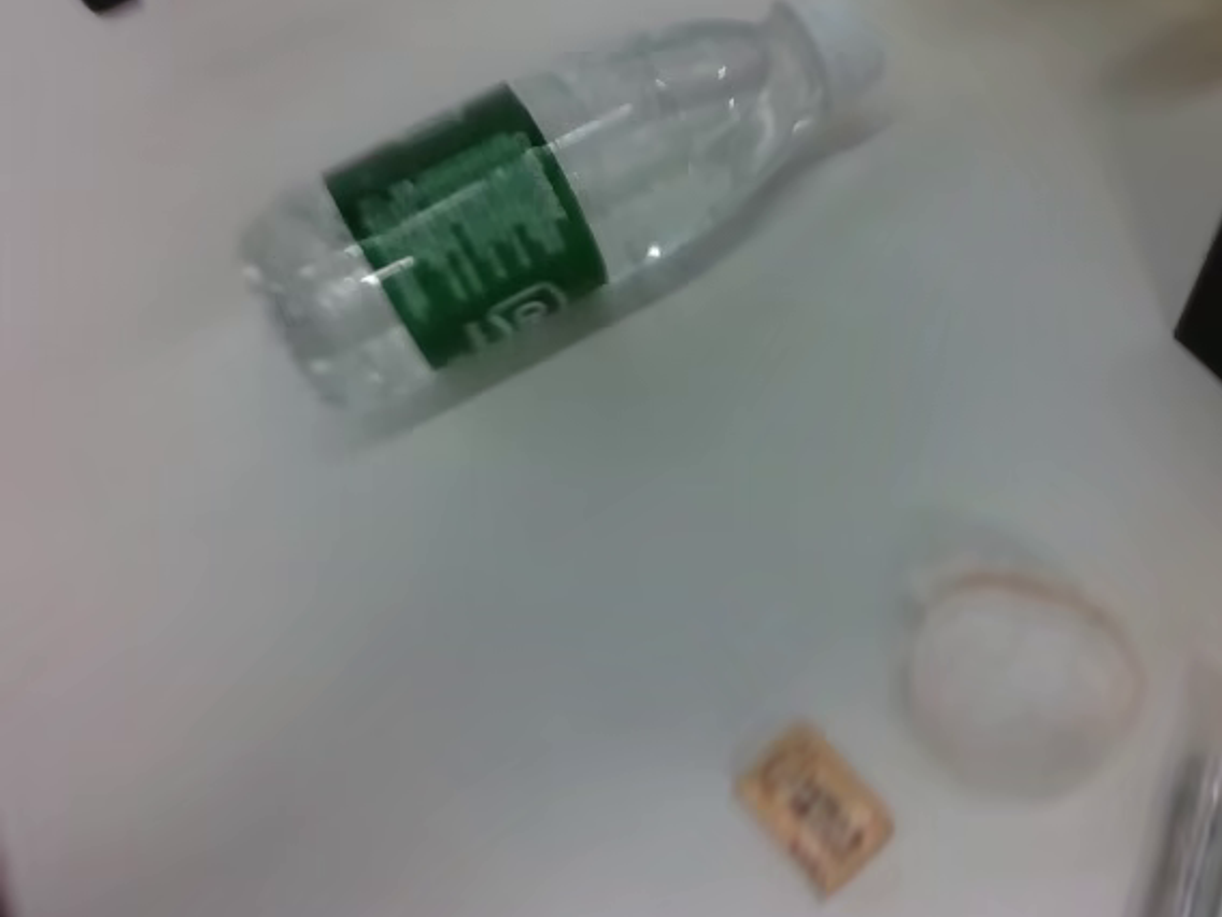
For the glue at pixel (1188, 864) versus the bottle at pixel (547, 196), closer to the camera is the glue.
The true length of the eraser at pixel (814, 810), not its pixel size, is 3.5 cm.
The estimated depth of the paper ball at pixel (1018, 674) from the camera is 31.3 cm.
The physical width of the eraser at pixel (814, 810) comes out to 2.4 cm.
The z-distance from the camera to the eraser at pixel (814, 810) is 30.5 cm.
